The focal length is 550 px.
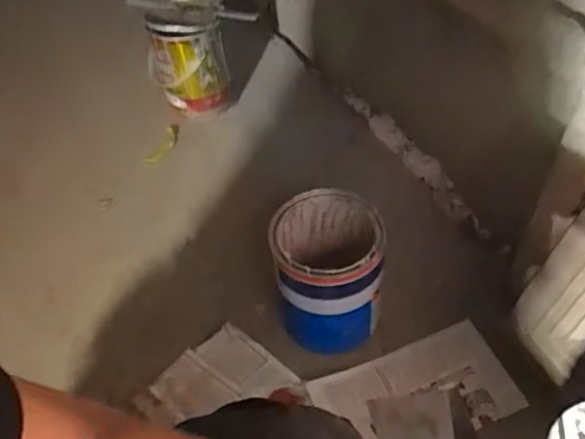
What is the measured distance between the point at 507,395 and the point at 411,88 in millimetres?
843

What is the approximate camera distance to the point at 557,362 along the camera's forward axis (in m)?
0.718

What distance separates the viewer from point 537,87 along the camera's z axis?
2.653 ft

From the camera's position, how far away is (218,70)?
1260mm

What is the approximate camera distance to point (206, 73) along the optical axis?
3.958 ft

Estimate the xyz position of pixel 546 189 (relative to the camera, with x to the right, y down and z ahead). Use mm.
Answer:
(345, -40, 736)

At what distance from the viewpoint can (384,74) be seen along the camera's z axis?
54.34 inches

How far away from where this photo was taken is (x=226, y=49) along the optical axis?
4.031 ft

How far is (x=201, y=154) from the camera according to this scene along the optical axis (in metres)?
1.236

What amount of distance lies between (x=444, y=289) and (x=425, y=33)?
27.32 inches

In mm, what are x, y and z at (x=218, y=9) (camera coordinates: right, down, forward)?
(-149, -424, 1179)

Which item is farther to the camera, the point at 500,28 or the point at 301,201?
the point at 500,28

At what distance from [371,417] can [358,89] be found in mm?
873

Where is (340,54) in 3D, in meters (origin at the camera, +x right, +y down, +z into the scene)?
(0.116, -0.390, 1.353)

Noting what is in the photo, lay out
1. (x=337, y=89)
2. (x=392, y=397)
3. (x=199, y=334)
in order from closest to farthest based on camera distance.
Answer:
1. (x=392, y=397)
2. (x=199, y=334)
3. (x=337, y=89)

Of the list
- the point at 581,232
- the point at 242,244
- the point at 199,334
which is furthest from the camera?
the point at 242,244

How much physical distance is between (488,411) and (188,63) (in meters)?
0.880

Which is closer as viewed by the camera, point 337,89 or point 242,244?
point 242,244

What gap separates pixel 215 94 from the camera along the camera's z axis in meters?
1.270

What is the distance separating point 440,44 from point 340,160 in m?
0.375

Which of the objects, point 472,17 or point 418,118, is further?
point 418,118

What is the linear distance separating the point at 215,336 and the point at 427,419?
0.355 m

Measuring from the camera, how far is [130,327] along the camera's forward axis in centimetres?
88.6
